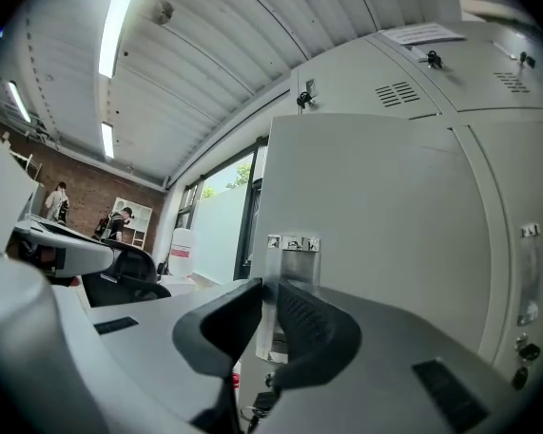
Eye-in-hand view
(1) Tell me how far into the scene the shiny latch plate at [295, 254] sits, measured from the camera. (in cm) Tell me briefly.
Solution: The distance between the lens and the shiny latch plate at [295, 254] is 12.2 cm.
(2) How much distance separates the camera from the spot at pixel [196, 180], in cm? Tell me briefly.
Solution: In this image, the depth of the spot at pixel [196, 180] is roughly 292.6 cm.
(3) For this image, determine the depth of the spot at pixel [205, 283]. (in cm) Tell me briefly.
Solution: From where the picture was taken, the spot at pixel [205, 283] is about 184.9 cm away.
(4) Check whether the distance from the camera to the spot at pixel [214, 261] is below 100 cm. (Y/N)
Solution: N
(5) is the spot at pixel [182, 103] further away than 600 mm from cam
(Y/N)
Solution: Y
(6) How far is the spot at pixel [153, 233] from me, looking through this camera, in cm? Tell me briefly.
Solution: From the viewpoint of this photo, the spot at pixel [153, 233] is 319.4 cm away.
